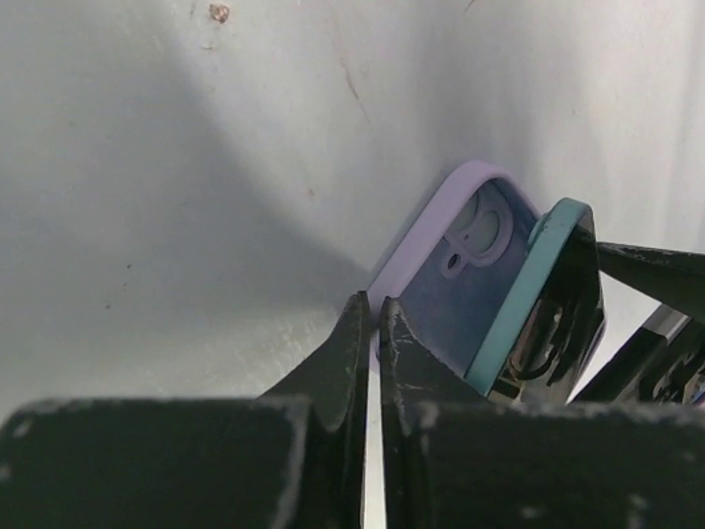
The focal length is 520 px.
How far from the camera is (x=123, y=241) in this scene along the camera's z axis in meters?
0.110

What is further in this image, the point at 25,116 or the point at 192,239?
the point at 192,239

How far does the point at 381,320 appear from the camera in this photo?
5.08 inches

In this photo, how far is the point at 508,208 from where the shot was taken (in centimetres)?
18.3

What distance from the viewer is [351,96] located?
0.427ft

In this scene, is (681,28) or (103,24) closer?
(103,24)

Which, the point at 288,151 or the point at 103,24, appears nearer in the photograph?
the point at 103,24

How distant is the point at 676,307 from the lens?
175 mm

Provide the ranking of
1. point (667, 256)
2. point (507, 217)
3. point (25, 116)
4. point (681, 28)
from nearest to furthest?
point (25, 116) < point (667, 256) < point (507, 217) < point (681, 28)

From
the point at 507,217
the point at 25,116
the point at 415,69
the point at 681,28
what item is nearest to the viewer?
the point at 25,116

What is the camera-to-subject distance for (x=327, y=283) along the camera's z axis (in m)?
0.148

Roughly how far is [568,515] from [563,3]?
0.178 metres

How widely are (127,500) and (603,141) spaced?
0.734 ft

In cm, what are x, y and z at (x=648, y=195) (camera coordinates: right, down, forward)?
(15.1, -3.5, 25.5)

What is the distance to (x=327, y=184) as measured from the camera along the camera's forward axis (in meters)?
0.136

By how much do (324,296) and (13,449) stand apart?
0.117 m

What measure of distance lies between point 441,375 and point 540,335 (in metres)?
0.069

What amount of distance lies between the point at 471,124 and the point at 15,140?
0.119 m

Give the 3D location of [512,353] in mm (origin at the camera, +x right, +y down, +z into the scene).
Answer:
(41, 23, 133)

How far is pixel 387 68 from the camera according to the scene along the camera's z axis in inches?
5.25

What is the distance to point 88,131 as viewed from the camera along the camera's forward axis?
0.099 meters

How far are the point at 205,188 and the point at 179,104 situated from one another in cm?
1.9

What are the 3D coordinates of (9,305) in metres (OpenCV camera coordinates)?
(-0.065, 0.008, 0.102)
